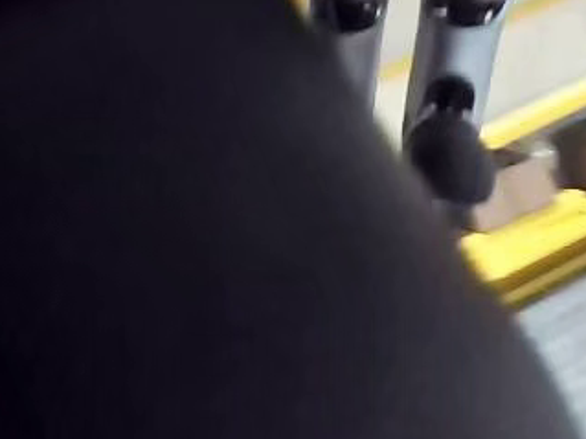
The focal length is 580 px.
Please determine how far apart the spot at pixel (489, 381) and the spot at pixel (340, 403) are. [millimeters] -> 19 mm
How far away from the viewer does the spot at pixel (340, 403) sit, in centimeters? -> 7 cm
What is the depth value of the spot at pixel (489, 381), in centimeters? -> 7 cm
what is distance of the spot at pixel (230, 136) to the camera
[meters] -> 0.06 m
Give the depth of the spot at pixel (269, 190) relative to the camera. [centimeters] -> 6 cm
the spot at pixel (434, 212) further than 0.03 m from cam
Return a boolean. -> True
